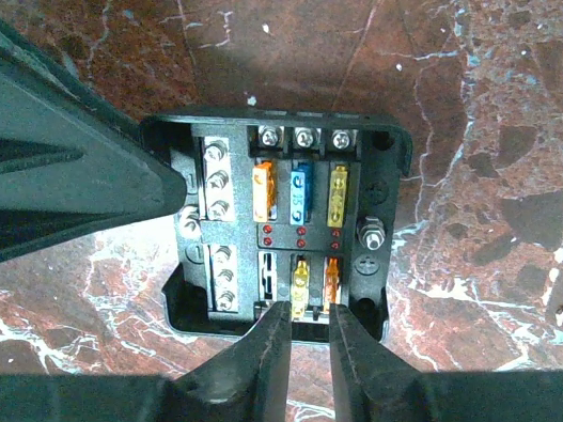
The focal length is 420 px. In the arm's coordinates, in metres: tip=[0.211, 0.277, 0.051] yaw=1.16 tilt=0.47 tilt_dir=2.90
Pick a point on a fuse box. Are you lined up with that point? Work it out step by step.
Fuse box: pixel (278, 230)
Going straight down, the gripper lands at: (296, 310)
Gap right in the picture ≈ -0.008 m
Gap up in the picture ≈ 0.025 m
Picture right, in the arm's axes = (cos(yaw), sin(yaw)) = (cos(1.16), sin(1.16)) = (0.399, 0.917)
Picture up, in the arm's axes = (-sin(yaw), cos(yaw)) = (-0.917, 0.399)
Move = gap right · picture right + gap up · picture up = -0.008 · (0.399, 0.917) + 0.025 · (-0.917, 0.399) = (-0.026, 0.003) m
Target = tip + move = (0.211, 0.277) + (-0.026, 0.003) = (0.185, 0.280) m
Distance to move = √((-0.026)² + 0.003²) = 0.026 m
Lined up (within 0.02 m)? 0.026 ≥ 0.02, so no
